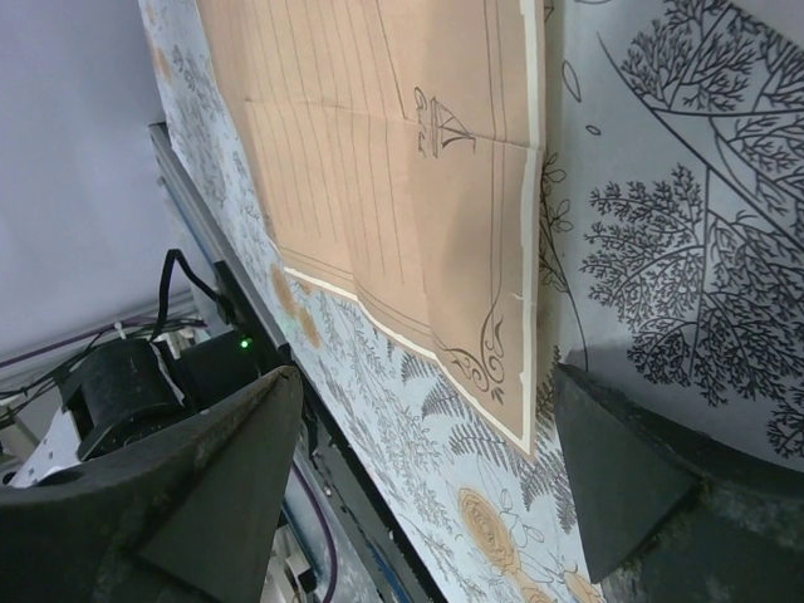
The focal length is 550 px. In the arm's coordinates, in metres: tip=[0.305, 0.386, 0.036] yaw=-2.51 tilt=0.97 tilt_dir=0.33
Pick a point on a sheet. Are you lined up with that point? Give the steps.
Sheet: pixel (382, 93)
Going straight down, the gripper lands at: (495, 340)
Gap right in the image: about -0.067 m
Gap up in the image: about 0.056 m
Image right, in the arm's axes = (cos(yaw), sin(yaw)) = (cos(-2.51), sin(-2.51)) = (-0.807, -0.590)
Image up, in the arm's axes = (-sin(yaw), cos(yaw)) = (0.590, -0.807)
Move = gap right * image right + gap up * image up = -0.067 * (-0.807, -0.590) + 0.056 * (0.590, -0.807) = (0.087, -0.006) m
Goal = tip + move = (0.305, 0.386) + (0.087, -0.006) = (0.392, 0.380) m
Distance to move = sqrt(0.087^2 + (-0.006)^2) = 0.087 m
Lined up (within 0.02 m)? 0.087 >= 0.02, so no
